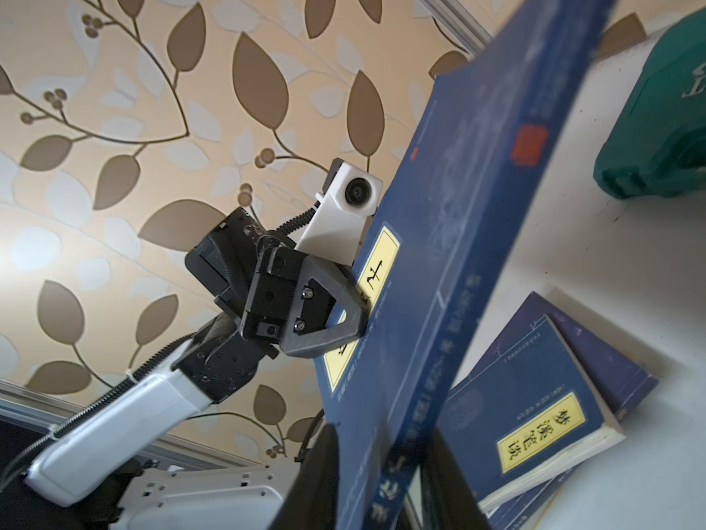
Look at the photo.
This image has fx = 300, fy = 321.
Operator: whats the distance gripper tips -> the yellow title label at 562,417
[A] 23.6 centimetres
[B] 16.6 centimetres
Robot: A
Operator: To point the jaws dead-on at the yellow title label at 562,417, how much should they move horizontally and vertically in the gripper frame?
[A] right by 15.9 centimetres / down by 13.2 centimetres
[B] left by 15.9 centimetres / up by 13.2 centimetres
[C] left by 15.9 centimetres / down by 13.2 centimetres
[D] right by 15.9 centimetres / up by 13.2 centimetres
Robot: A
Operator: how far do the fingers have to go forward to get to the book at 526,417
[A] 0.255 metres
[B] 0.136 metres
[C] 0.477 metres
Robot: B
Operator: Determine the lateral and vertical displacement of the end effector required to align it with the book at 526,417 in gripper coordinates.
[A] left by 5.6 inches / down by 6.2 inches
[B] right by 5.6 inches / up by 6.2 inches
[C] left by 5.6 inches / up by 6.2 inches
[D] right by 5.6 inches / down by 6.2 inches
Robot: D
